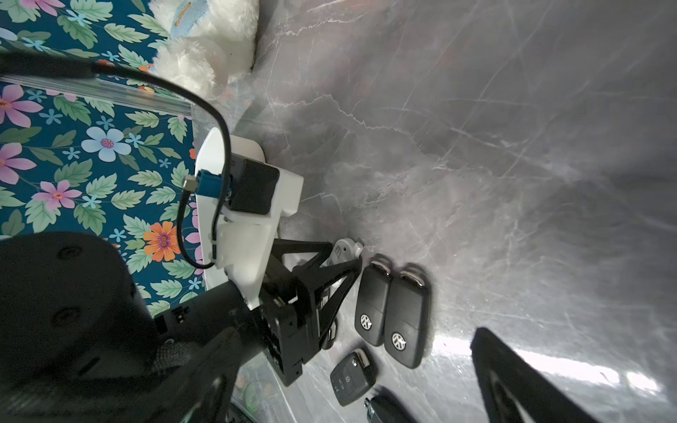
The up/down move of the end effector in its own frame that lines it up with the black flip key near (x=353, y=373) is 14.8 cm down.
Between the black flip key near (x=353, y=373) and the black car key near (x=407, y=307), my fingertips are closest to the black car key.
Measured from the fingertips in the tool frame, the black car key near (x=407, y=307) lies 4.7 cm right, 6.0 cm down and 7.1 cm forward.
